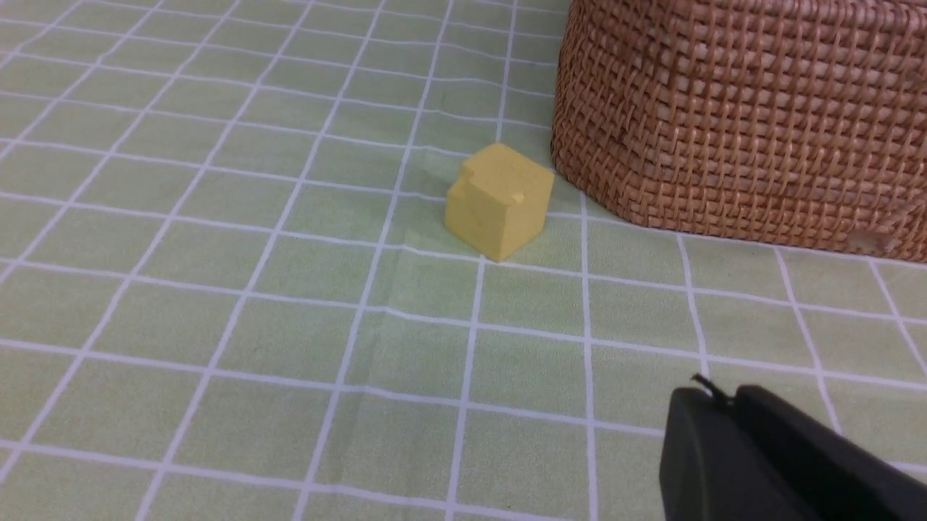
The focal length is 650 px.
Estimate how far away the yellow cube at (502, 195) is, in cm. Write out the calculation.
Physical span ≈ 4.9 cm
Edge pixels: (473, 248), (524, 156)
Apparent span = sqrt((524 - 473)^2 + (248 - 156)^2) = 105 px
Distance = focal length * physical span / apparent span = 650 * 4.9 / 105 = 30.3 cm
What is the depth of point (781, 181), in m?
0.30
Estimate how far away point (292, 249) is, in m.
0.30
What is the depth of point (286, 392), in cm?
24.6
